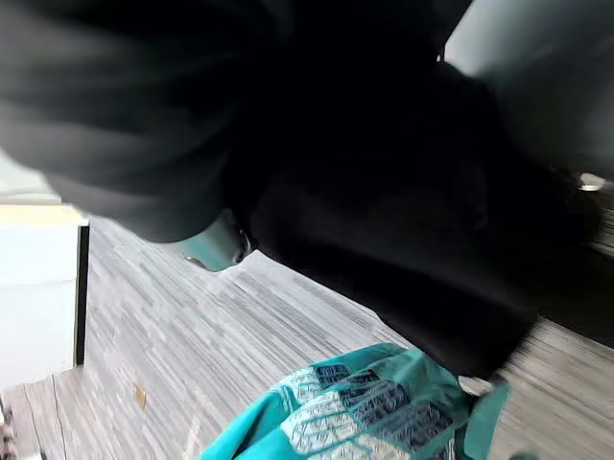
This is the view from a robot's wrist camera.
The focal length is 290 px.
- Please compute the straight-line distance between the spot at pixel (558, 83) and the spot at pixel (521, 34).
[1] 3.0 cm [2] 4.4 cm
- 1
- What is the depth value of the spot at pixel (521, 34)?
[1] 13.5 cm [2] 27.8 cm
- 1
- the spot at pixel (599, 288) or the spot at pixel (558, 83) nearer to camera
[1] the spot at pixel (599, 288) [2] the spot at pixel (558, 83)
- 1
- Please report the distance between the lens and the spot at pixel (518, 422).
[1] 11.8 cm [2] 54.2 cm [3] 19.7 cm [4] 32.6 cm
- 2
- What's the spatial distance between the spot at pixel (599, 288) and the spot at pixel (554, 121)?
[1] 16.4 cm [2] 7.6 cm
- 2
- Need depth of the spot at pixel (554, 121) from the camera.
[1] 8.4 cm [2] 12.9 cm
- 2
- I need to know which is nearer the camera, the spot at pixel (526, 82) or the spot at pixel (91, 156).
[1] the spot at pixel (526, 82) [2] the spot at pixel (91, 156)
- 2
